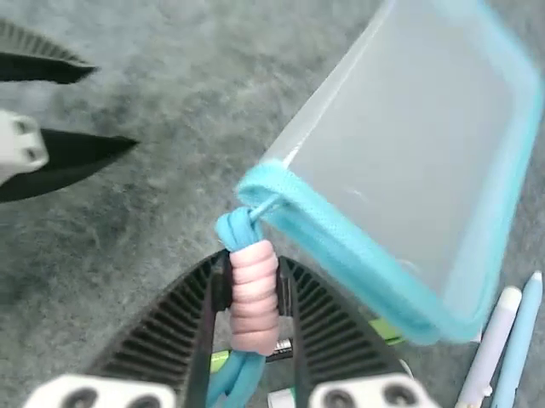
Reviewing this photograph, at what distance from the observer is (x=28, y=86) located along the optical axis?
22.0cm

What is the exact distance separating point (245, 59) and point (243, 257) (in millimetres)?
155

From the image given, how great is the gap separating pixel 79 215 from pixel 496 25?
0.31 meters

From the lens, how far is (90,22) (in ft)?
0.75

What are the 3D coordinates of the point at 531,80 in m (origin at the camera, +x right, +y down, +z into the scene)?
(0.184, -0.091, 0.281)

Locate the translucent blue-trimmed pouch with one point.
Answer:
(409, 144)

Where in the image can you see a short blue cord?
[243,224]

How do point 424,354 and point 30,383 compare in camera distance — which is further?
point 424,354

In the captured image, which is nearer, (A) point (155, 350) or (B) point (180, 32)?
(A) point (155, 350)

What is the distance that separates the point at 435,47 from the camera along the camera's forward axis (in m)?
0.26

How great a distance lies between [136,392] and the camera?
72mm

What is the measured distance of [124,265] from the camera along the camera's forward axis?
0.705ft

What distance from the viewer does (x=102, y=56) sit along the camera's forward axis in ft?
0.75

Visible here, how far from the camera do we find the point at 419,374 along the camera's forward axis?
9.11 inches

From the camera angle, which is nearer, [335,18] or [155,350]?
[155,350]

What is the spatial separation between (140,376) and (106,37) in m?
0.22

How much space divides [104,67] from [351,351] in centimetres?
21.7

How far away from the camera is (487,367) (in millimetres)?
232

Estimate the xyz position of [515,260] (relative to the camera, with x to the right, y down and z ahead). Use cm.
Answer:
(15.6, 3.7, 25.5)
